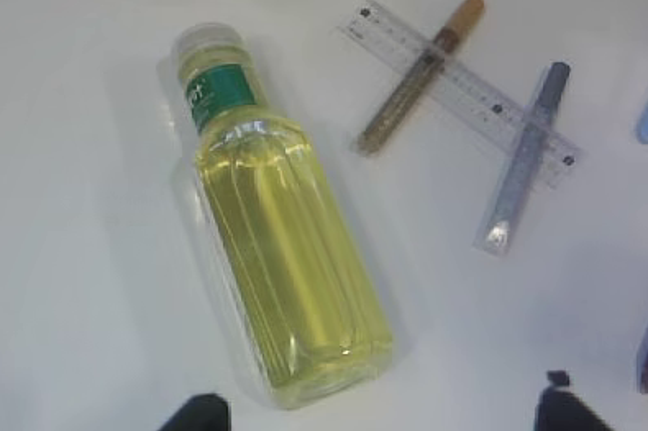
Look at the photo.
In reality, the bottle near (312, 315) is 57 mm wide.
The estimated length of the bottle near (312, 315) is 203 mm.
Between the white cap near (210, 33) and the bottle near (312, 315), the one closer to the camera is the bottle.
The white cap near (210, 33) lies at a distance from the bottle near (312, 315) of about 170 mm.
